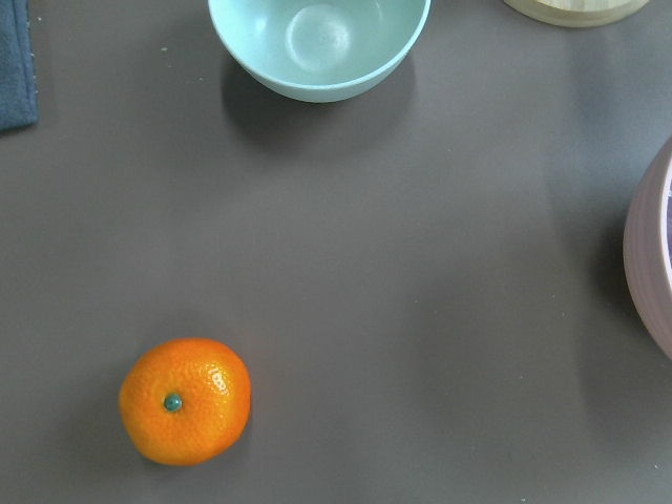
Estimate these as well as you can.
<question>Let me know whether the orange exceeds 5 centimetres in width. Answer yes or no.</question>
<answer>yes</answer>
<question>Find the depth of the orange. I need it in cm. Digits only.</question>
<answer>26.1</answer>
